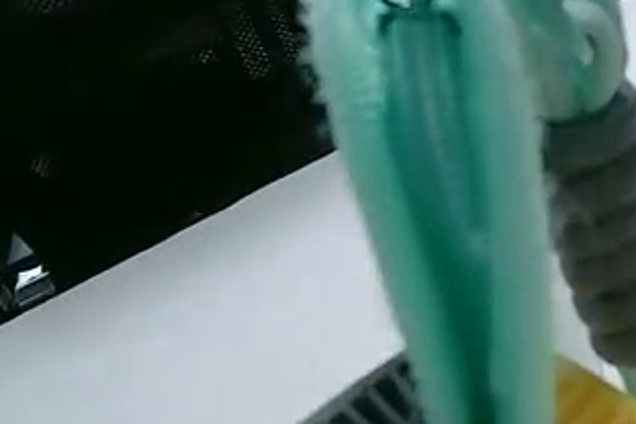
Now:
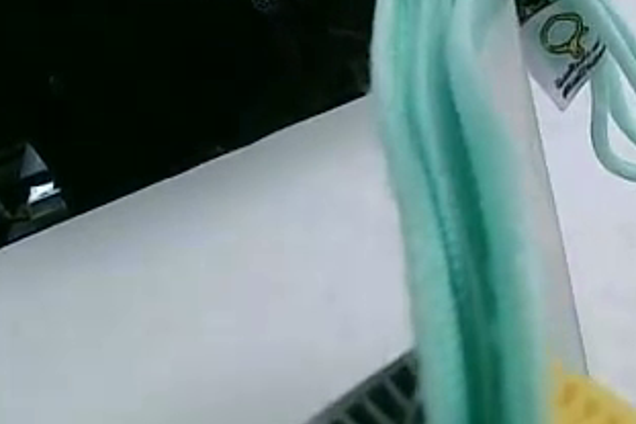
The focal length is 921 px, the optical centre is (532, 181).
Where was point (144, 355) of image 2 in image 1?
out of view
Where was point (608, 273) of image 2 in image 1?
hidden
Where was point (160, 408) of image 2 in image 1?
out of view
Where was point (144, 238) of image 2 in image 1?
[136, 314]
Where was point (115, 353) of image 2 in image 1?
out of view
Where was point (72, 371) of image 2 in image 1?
out of view
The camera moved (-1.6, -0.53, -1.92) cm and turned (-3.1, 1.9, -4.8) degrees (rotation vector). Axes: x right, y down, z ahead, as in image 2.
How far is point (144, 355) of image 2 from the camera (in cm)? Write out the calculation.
Match in image 1: out of view, so can't triangulate
Estimated depth ≈ 40.3 cm
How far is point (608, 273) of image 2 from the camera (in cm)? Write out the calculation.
Match in image 1: hidden, so can't triangulate
Estimated depth ≈ 39.2 cm
